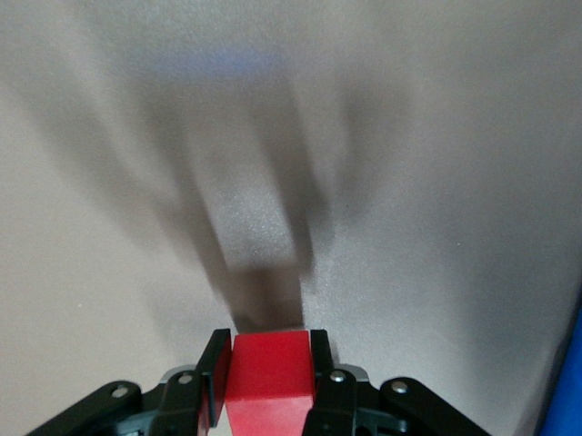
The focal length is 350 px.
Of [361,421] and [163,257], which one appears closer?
[361,421]

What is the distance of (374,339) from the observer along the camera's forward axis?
19.8 centimetres

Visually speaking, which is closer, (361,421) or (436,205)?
(361,421)

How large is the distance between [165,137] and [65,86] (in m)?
0.038

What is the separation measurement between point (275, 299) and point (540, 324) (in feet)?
0.520

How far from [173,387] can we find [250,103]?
103mm

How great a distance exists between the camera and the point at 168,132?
136 millimetres

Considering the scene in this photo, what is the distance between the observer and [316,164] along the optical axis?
5.81 inches

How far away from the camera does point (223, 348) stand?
0.143 m

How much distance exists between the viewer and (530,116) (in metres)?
0.146

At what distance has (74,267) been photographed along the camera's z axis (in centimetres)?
16.0

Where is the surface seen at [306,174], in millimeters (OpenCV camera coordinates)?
(6, -19, 149)

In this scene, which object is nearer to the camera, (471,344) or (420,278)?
(420,278)

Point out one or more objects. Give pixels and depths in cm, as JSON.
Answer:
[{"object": "red cube", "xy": [268, 373], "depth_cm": 13.9}]

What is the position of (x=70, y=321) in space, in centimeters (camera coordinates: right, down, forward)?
(-11.1, 5.1, 17.3)

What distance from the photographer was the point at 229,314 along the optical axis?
180 millimetres

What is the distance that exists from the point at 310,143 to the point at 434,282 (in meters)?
0.101

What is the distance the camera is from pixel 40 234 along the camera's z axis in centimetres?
15.1
